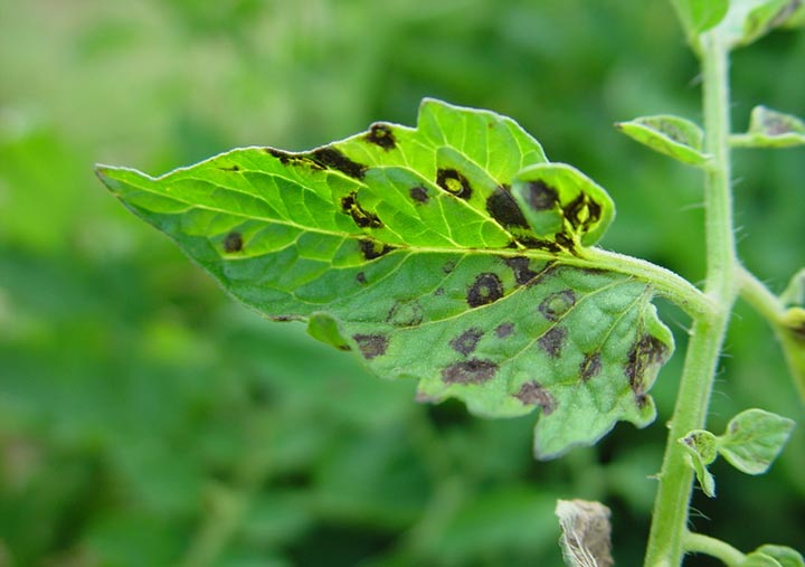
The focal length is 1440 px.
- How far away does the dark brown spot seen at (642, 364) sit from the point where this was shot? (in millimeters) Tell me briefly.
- 146 mm or so.
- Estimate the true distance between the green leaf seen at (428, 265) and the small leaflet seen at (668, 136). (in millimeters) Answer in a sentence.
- I get 32 mm.
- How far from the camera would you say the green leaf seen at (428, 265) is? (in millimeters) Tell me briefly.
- Close to 150 mm.
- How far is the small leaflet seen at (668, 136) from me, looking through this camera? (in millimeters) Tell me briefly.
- Roughly 160 mm.
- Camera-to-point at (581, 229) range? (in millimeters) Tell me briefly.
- Depth: 145 mm.
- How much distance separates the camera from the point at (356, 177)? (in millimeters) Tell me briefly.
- Roughly 146 mm from the viewpoint.
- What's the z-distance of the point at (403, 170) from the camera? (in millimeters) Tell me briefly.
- About 147 mm.
